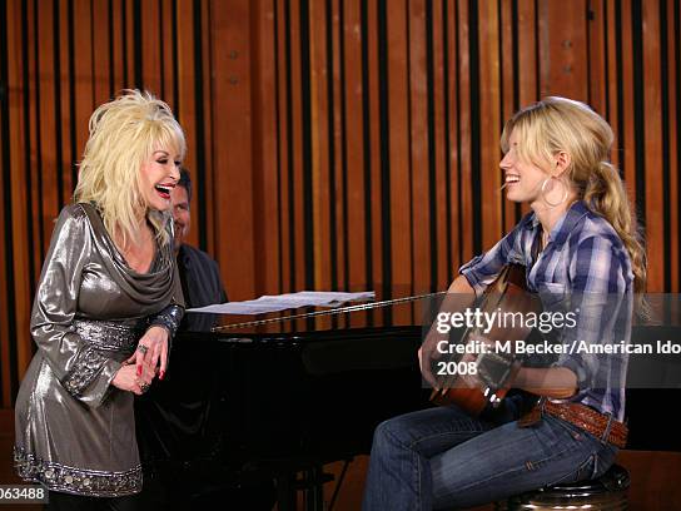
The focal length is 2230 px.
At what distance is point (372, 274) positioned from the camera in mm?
11695

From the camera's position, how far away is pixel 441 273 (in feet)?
38.0

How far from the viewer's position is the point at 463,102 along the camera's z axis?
37.5ft

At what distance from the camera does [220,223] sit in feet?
38.6

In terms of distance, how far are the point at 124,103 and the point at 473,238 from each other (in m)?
6.35

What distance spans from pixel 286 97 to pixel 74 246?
262 inches

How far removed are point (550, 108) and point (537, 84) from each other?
634 centimetres

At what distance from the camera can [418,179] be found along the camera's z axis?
37.9ft

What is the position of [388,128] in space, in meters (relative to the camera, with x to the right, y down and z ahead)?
(0.25, -0.66, 11.58)

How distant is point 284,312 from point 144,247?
1.54 metres

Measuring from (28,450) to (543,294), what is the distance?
123cm

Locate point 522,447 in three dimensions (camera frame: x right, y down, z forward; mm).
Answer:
(381, 402, 4666)

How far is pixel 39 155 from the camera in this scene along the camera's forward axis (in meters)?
12.0

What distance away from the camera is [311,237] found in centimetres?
1177

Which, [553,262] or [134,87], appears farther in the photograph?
[134,87]

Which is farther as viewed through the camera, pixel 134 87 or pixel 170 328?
pixel 134 87

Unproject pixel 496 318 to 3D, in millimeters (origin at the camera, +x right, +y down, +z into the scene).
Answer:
(330, 134, 4729)

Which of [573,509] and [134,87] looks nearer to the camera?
[573,509]

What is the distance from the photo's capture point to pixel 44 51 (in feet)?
39.1

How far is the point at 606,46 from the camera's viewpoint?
439 inches

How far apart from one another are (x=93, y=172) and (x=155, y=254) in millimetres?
303
